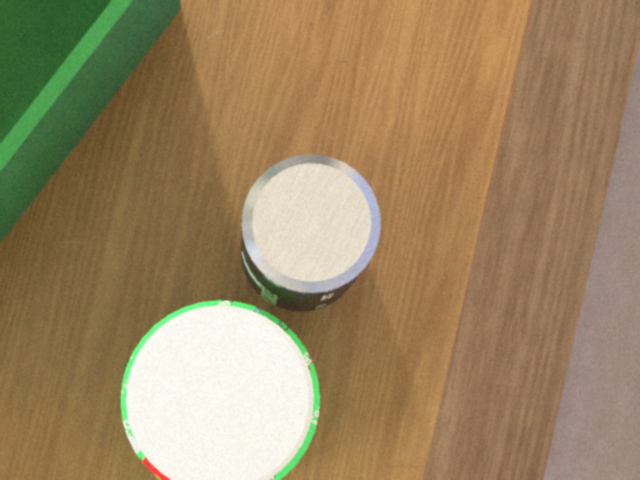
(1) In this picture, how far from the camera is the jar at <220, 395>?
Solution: 80.3 cm
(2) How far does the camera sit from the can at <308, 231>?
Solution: 81.1 cm
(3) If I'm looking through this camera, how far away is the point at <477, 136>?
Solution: 95.2 cm
